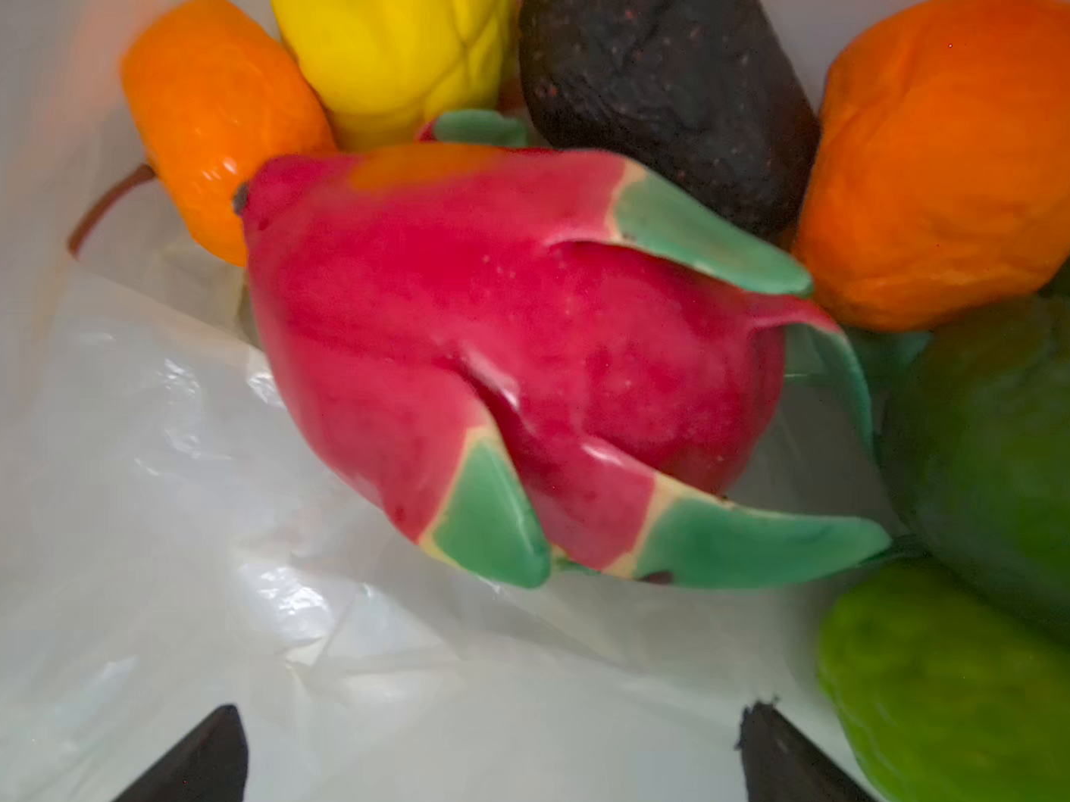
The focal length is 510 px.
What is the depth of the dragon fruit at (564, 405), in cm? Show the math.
Physical size ≈ 7.6 cm
Opposite edges: (533, 147), (585, 568)
Size in pixels = sqrt((585 - 533)^2 + (568 - 147)^2) = 424 px
Depth = focal length * physical size / size in pixels = 510 * 7.6 / 424 = 9.1 cm
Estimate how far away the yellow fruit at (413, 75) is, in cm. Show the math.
Physical size ≈ 5.1 cm
Opposite edges: (304, 75), (503, 75)
Size in pixels = 503 - 304 = 199 px
Depth = focal length * physical size / size in pixels = 510 * 5.1 / 199 = 13.1 cm
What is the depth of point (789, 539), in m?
0.09
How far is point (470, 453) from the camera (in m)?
0.08
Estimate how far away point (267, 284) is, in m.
0.10
